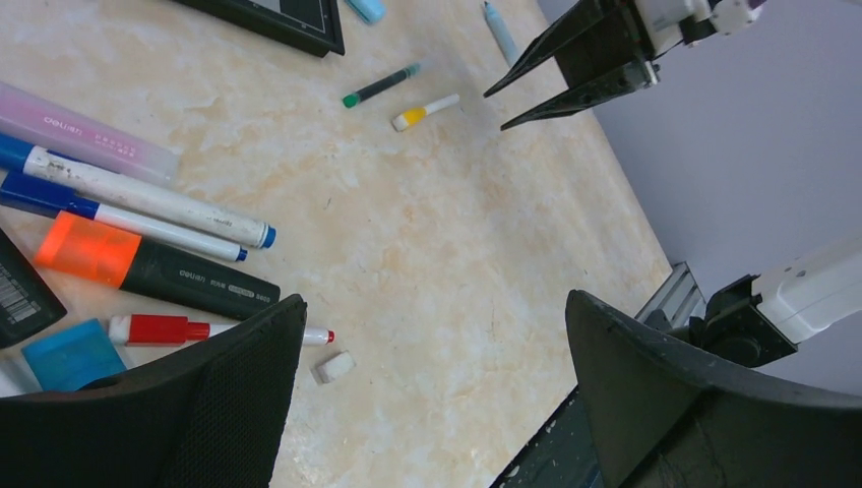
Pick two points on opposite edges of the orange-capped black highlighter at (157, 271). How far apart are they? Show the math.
Real size: about 2.6 cm
Opposite edges: (151, 297), (165, 245)
Apparent size = sqrt((165 - 151)^2 + (297 - 245)^2) = 54 px
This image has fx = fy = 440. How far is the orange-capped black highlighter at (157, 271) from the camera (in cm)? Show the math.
Depth = focal length * real size / apparent size = 440 * 2.6 / 54 = 21.2 cm
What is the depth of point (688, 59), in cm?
69.9
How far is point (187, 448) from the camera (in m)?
0.078
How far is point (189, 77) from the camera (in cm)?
27.1
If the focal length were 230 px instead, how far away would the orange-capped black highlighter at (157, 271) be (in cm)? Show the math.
Depth = focal length * real size / apparent size = 230 * 2.6 / 54 = 11.1 cm
